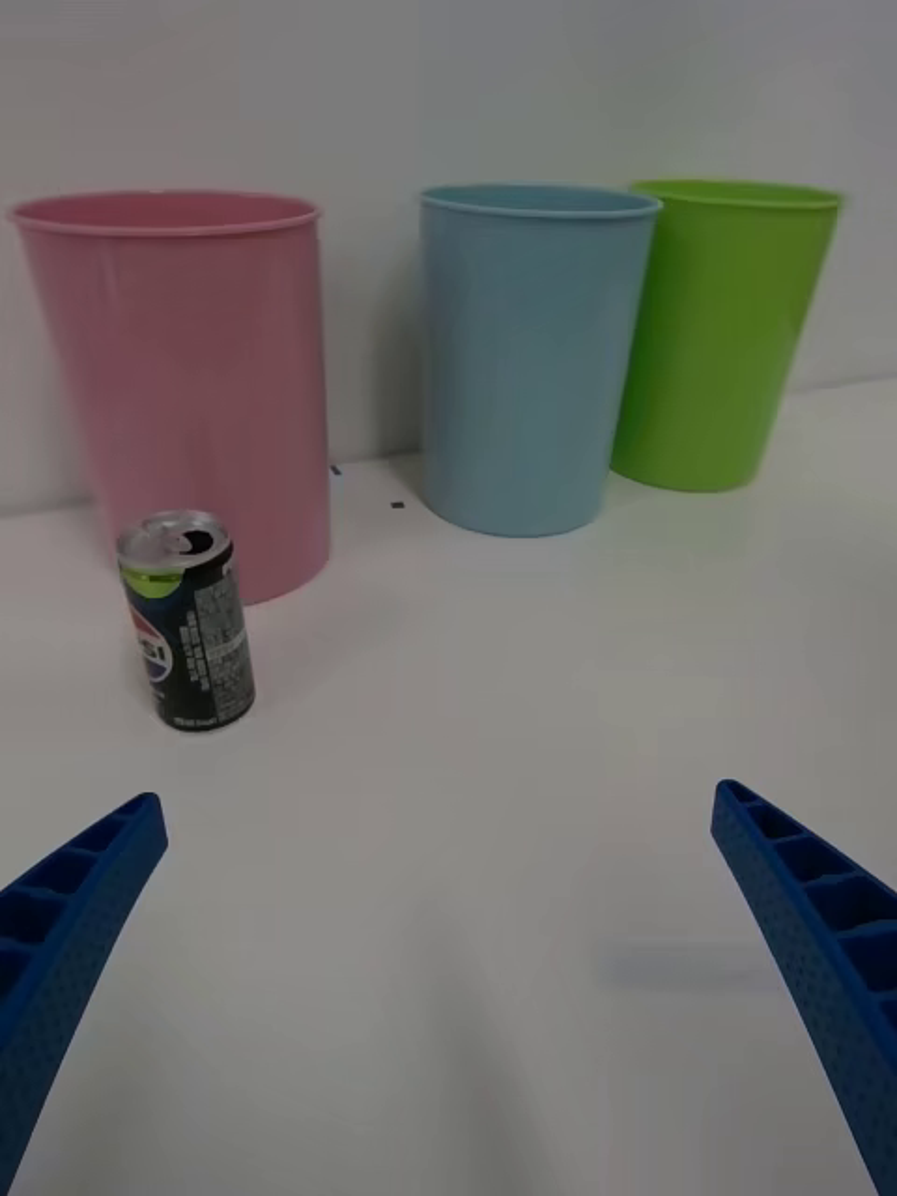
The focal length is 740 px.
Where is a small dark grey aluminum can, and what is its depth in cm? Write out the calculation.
Location: (187, 623)
Edge pixels: (168, 513), (203, 730)
Size in pixels = sqrt((203 - 168)^2 + (730 - 513)^2) = 220 px
Real size ≈ 11.1 cm
Distance = focal length * real size / size in pixels = 740 * 11.1 / 220 = 37.3 cm
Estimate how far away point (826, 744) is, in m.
0.37
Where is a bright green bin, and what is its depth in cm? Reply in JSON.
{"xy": [724, 331], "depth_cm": 55.5}
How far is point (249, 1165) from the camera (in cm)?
21.9
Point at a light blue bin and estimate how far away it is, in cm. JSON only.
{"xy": [529, 352], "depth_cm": 48.1}
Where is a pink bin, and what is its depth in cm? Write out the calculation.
Location: (176, 382)
Edge pixels: (70, 404), (326, 390)
Size in pixels = sqrt((326 - 70)^2 + (404 - 390)^2) = 256 px
Real size ≈ 14.6 cm
Distance = focal length * real size / size in pixels = 740 * 14.6 / 256 = 42.2 cm
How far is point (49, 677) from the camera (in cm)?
41.5
